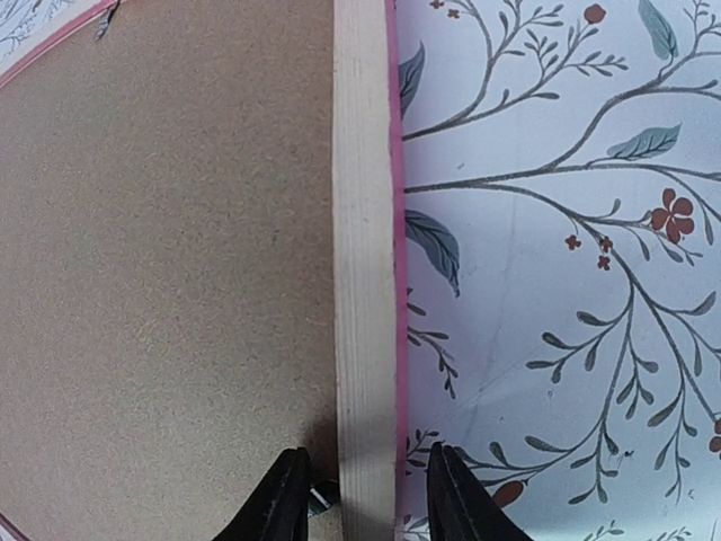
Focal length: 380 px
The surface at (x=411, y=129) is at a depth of 4.1 inches.
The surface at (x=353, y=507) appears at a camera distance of 3.7 inches.
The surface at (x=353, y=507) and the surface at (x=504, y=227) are 3.5 inches apart.
